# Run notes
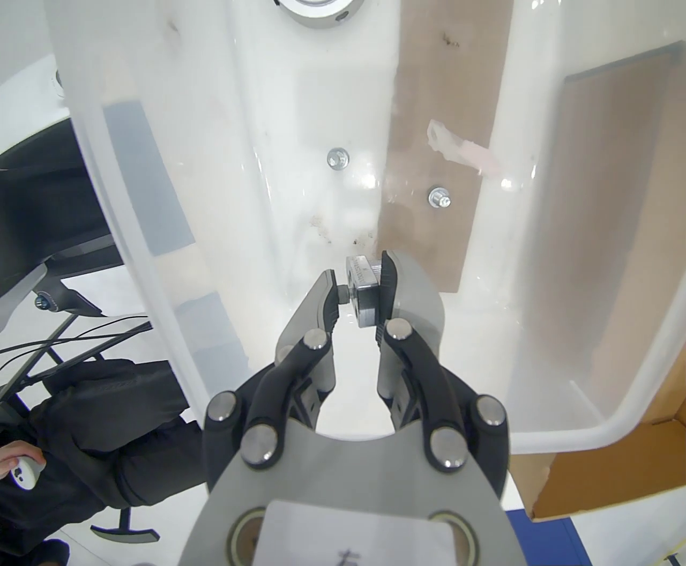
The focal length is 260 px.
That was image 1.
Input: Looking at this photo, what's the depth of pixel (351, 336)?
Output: 21.1 cm
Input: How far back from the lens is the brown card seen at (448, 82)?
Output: 13.6 cm
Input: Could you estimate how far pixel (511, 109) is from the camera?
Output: 14.0 cm
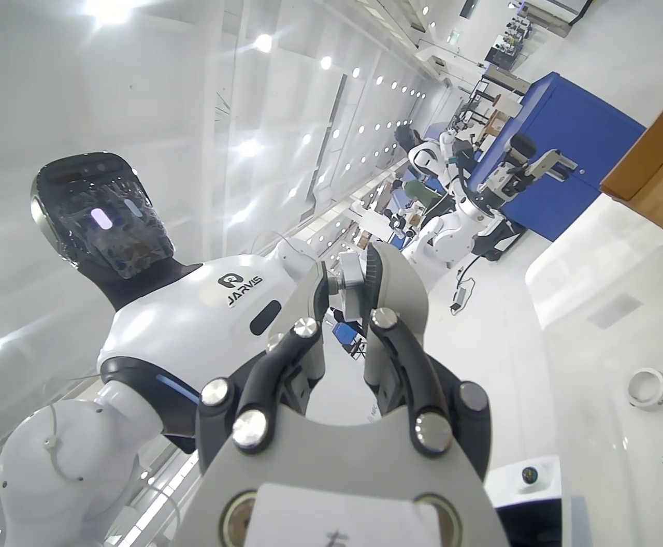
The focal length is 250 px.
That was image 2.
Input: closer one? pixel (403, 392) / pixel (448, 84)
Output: pixel (403, 392)
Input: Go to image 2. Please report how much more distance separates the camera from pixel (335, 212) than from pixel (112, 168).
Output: 707.6 cm
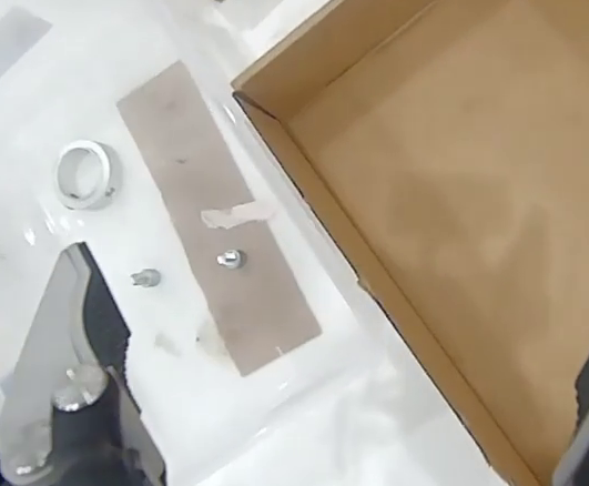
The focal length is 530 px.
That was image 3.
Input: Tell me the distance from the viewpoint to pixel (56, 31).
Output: 35.8 cm
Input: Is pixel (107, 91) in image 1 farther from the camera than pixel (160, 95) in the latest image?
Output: no
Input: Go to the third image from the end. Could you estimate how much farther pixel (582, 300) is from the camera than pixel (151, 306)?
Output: 4.4 cm
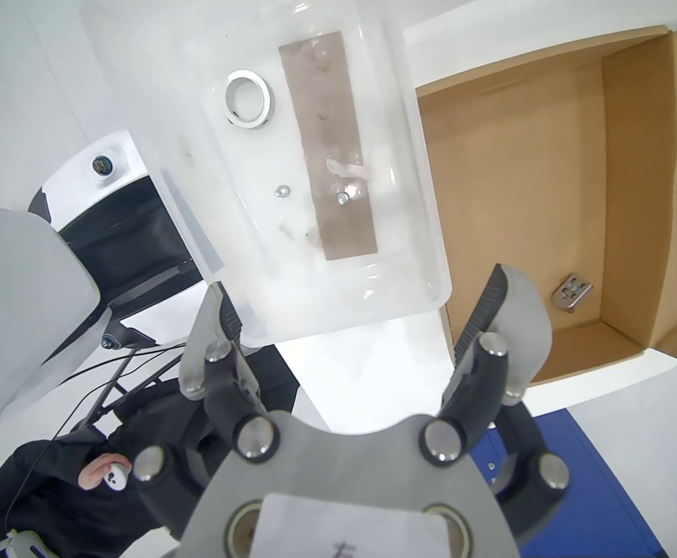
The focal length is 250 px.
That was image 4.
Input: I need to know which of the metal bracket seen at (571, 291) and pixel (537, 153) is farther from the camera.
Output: the metal bracket seen at (571, 291)
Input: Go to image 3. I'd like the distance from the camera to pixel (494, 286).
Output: 30.8 cm
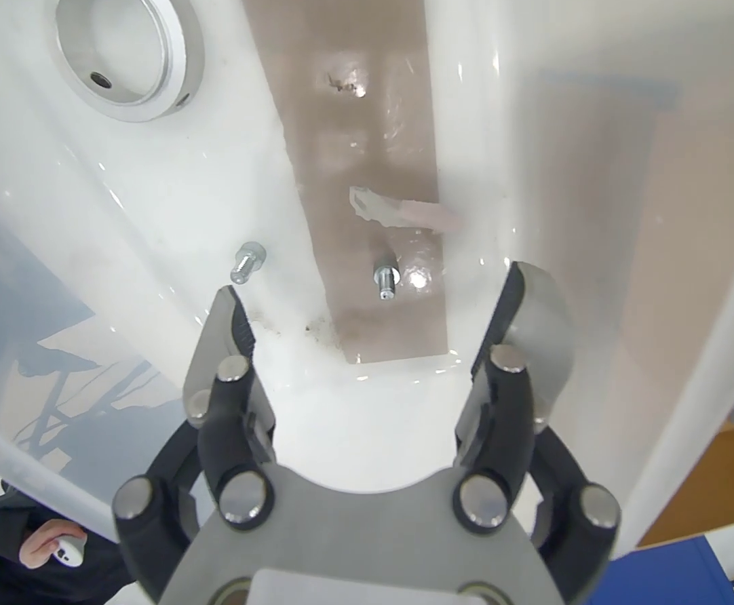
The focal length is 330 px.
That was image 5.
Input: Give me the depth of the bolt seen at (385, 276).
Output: 15.6 cm
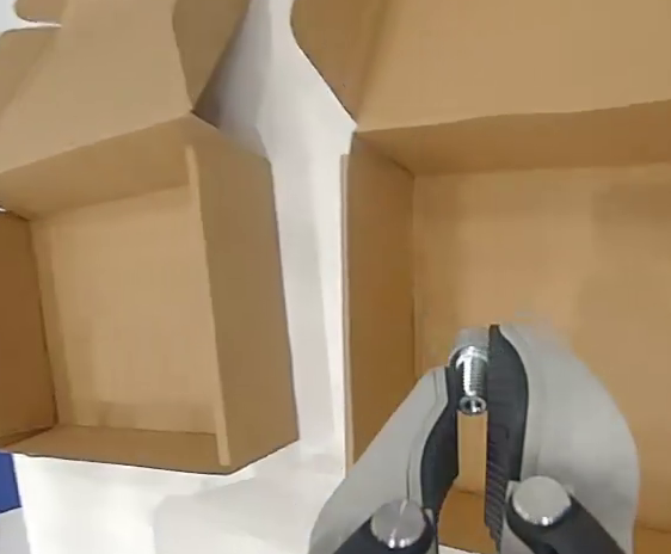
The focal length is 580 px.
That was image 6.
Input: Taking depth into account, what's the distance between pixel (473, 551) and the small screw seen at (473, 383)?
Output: 20.1 cm
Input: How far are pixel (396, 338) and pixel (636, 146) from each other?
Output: 17.1 cm
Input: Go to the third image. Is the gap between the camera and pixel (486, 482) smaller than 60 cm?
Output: yes
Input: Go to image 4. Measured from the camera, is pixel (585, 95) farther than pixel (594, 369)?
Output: no
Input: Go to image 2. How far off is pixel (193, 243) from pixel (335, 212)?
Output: 410.8 cm
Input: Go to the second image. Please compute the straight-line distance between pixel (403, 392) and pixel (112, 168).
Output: 55.5 cm
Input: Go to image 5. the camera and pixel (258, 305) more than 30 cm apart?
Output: no
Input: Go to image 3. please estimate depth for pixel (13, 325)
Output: 33.6 cm
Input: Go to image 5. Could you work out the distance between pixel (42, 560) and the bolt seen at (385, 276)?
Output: 91.2 cm
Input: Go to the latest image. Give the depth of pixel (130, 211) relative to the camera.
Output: 53.9 cm
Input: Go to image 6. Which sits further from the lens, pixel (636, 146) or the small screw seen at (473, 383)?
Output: pixel (636, 146)
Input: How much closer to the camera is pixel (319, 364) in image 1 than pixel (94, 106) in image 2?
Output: 235.8 cm
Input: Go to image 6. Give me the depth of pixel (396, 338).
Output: 35.4 cm
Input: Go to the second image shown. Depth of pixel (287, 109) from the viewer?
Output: 465.8 cm
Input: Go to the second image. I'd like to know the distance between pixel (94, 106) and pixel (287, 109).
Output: 305.3 cm
